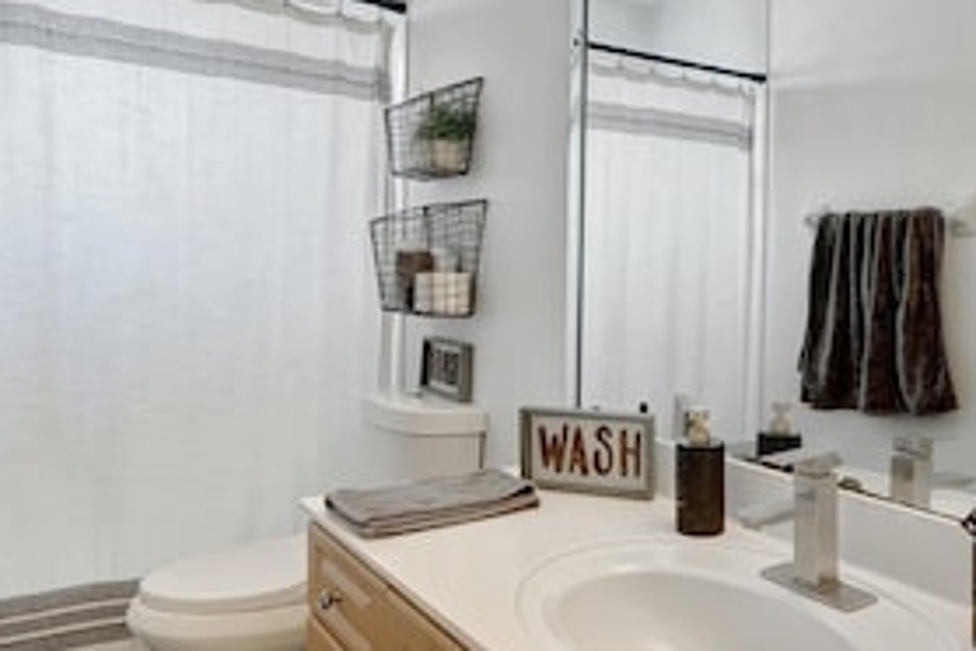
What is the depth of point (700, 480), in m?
1.382
